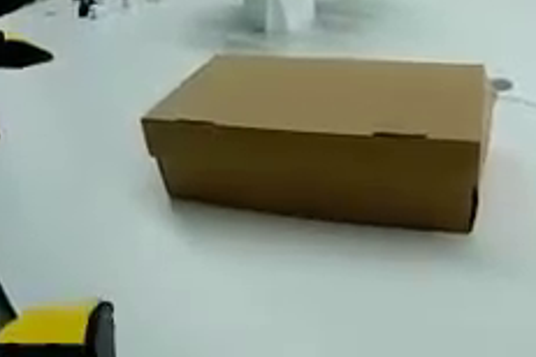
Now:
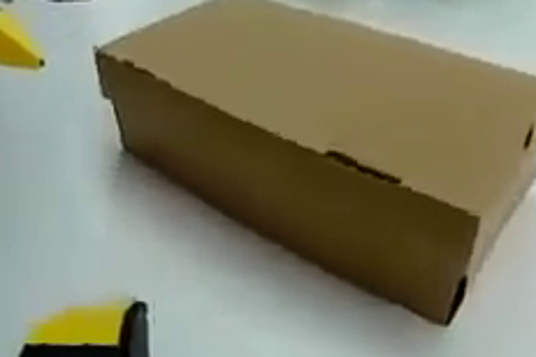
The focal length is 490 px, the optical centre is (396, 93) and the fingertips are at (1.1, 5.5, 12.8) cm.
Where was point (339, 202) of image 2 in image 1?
[377, 170]
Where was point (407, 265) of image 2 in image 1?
[435, 196]
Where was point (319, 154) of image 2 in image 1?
[367, 137]
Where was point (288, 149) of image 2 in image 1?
[341, 142]
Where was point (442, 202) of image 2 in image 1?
[457, 141]
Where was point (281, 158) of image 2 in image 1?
[327, 153]
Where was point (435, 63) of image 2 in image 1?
[401, 72]
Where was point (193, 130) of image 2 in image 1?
[241, 157]
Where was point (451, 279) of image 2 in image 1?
[467, 196]
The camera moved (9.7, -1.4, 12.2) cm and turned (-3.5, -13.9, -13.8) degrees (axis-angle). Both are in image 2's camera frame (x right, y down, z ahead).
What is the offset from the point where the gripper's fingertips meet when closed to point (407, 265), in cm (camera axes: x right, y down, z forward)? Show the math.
In image 1: (435, 196)
Lens distortion: small
Corrected for the turn = (435, 196) rotated by (3.5, 13.9, 13.8) degrees = (533, 190)
Disparity in x = 533 − 407 = 126 px
Pixels from centre = 533 − 396 = 137 px
Depth = (focal length × move right − pixels from centre × move ahead) ÷ disparity = (490 × 9.7 − 137 × 12.2) ÷ 126 = (4753 − 1671.4) ÷ 126 = 3081.6 ÷ 126 = 24.5 cm
Right of the camera ≈ 0.6 cm
Down from the camera ≈ 9.0 cm
Offset = (right, down, depth) − fingertips = (0.6, 9.0, 24.5) − (1.1, 5.5, 12.8) = (-0.5, 3.5, 11.7) cm
Between the fingers? no
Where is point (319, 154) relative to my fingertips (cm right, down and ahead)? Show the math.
In image 1: (367, 137)
Lens distortion: small
Corrected for the turn = (367, 137) rotated by (3.5, 13.9, 13.8) degrees = (479, 114)
Disparity in x = 479 − 319 = 160 px
Pixels from centre = 479 − 396 = 83 px
Depth = (focal length × move right − pixels from centre × move ahead) ÷ disparity = (490 × 9.7 − 83 × 12.2) ÷ 160 = (4753 − 1012.6) ÷ 160 = 3740.4 ÷ 160 = 23.4 cm
Right of the camera = (x − centre x) × depth ÷ focal length = (319 − 396) × 23.4 ÷ 490 = -3.7 cm
Down from the camera = (y − centre y) × depth ÷ focal length = (154 − 93) × 23.4 ÷ 490 = 2.9 cm
Offset = (right, down, depth) − fingertips = (-3.7, 2.9, 23.4) − (1.1, 5.5, 12.8) = (-4.8, -2.6, 10.6) cm
Between the fingers? no
